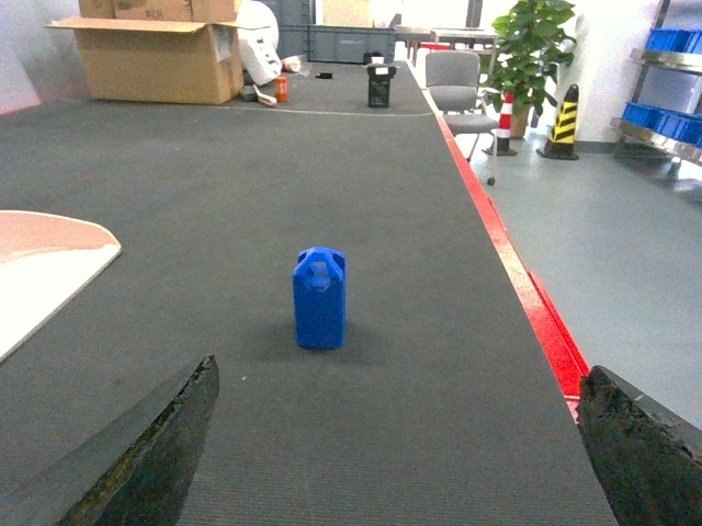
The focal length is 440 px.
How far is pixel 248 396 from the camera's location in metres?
0.371

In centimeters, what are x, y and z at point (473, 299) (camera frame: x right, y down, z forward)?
(13.4, 3.2, 51.2)

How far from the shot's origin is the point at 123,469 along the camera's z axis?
0.066m

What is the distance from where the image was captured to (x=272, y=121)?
4.280 feet

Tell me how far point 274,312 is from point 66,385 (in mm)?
196

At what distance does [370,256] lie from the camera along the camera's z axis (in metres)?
0.599

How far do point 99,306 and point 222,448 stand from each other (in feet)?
0.830

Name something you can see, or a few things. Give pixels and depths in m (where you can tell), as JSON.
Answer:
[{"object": "chair", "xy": [455, 89]}, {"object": "tray", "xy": [44, 264], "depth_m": 0.542}]

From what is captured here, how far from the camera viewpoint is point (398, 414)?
14.14 inches

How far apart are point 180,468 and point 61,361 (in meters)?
0.399

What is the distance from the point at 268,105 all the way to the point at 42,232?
108.3 centimetres

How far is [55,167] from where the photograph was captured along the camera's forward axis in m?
0.893

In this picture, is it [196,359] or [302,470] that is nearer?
[302,470]

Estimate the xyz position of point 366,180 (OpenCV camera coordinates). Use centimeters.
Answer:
(1.8, -18.5, 88.5)

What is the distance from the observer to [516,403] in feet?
1.222

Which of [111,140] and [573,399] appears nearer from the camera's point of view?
[573,399]

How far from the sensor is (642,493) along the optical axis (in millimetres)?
79

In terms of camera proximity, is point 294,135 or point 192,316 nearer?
point 192,316
